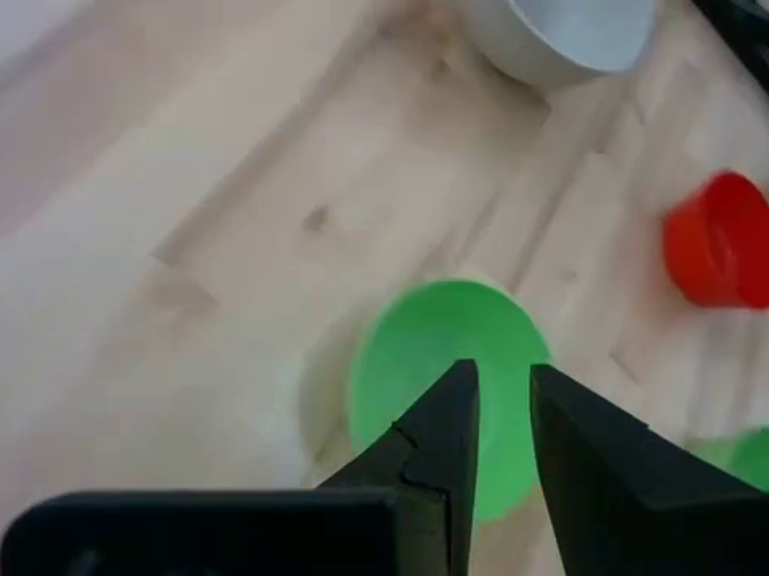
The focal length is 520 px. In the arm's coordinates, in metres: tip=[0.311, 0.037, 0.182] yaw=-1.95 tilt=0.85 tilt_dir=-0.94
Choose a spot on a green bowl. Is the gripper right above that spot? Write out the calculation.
Green bowl: at (455, 320)
Where the gripper would land: (290, 437)
Error right in the image ≈ 0.083 m
Error up in the image ≈ 0.069 m
Image right, in the arm's axes = (cos(yaw), sin(yaw)) = (cos(-1.95), sin(-1.95)) = (-0.370, -0.929)
Image up, in the arm's axes = (-sin(yaw), cos(yaw)) = (0.929, -0.370)
Move = error right · image right + error up · image up = 0.083 · (-0.370, -0.929) + 0.069 · (0.929, -0.370) = (0.033, -0.103) m
Target = tip + move = (0.311, 0.037) + (0.033, -0.103) = (0.344, -0.066) m
Length of the move = √(0.033² + (-0.103)²) = 0.108 m
Lined up (within 0.02 m)? 0.108 ≥ 0.02, so no
